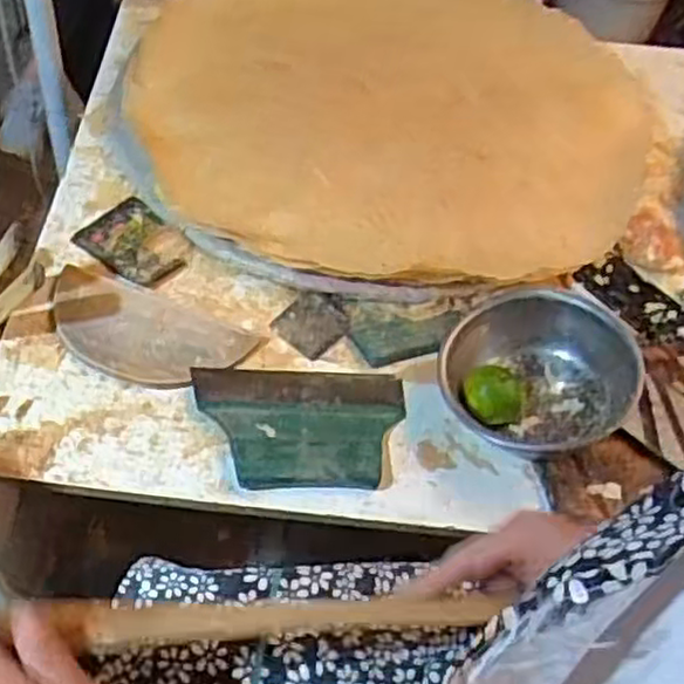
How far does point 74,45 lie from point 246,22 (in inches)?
26.90

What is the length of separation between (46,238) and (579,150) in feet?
2.053

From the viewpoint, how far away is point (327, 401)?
2.474 feet

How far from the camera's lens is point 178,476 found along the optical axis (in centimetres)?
69.0

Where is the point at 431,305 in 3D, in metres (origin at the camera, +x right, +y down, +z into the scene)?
(0.089, -0.038, 0.842)

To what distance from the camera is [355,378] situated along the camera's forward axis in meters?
0.782

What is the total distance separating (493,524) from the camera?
0.707 m

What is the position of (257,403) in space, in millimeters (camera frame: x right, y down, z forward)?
(-77, 55, 736)

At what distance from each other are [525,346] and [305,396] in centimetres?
21.9

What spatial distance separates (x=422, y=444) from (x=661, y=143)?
55.5cm

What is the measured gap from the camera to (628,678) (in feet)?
0.929

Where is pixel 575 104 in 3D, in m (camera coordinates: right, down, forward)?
(0.290, -0.297, 1.045)

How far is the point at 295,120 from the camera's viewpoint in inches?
38.96

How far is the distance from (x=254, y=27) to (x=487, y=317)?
523 mm

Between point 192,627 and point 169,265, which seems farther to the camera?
point 169,265

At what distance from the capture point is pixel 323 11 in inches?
42.65

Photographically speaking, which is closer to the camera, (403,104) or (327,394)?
(327,394)

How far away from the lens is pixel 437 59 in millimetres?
1058

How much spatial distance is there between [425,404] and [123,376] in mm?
281

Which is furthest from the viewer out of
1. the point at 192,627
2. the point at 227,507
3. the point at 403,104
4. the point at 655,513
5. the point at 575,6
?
the point at 575,6

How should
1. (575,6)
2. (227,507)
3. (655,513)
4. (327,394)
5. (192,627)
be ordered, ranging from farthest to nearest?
(575,6)
(327,394)
(227,507)
(192,627)
(655,513)

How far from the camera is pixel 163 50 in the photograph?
38.97 inches

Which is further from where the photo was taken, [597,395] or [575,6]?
[575,6]
